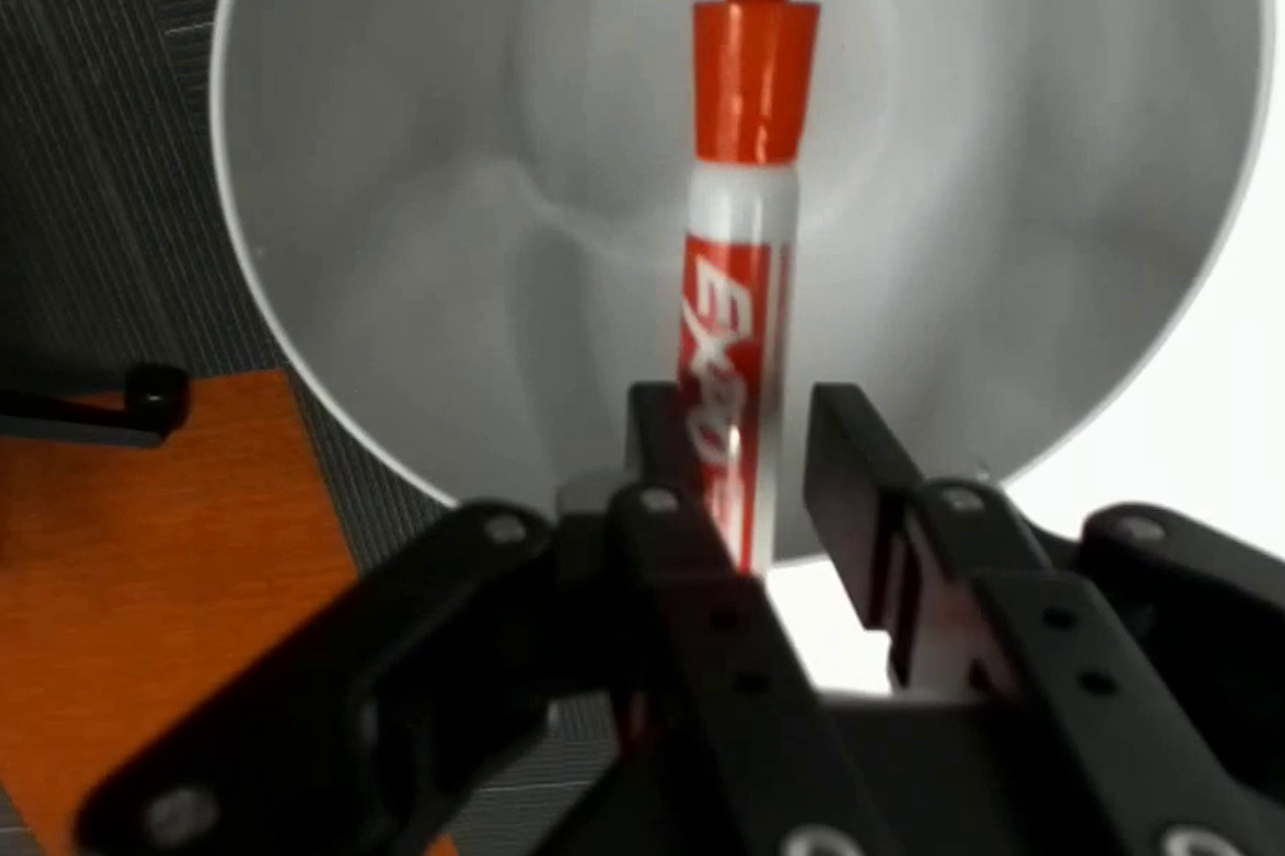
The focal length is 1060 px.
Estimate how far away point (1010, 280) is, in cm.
22.2
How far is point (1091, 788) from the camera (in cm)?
7.4
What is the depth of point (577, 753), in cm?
135.6
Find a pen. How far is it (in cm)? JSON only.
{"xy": [749, 110], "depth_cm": 15.4}
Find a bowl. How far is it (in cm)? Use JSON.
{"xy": [397, 190], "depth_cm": 22.9}
